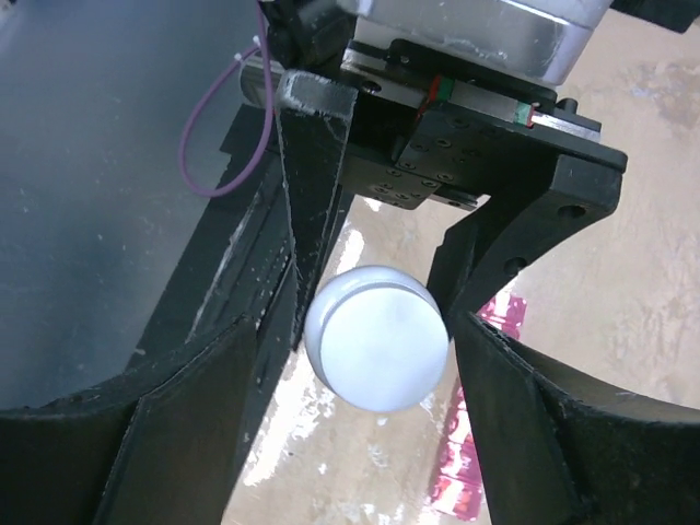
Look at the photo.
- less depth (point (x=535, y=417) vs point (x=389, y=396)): point (x=535, y=417)
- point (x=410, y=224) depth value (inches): 17.9
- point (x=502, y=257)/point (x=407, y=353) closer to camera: point (x=407, y=353)
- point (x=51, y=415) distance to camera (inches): 2.4
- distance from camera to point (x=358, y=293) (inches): 5.0
